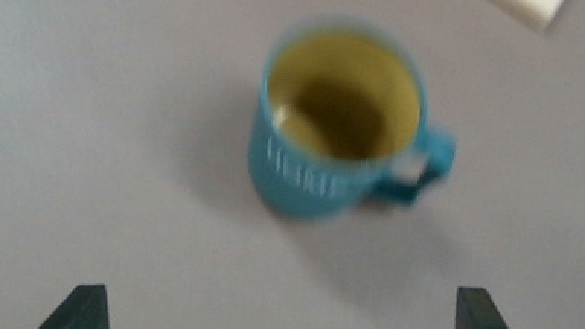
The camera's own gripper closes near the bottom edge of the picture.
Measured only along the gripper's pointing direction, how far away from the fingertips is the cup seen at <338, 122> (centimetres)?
20.8 centimetres

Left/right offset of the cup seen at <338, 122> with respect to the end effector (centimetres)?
right by 2.3 centimetres

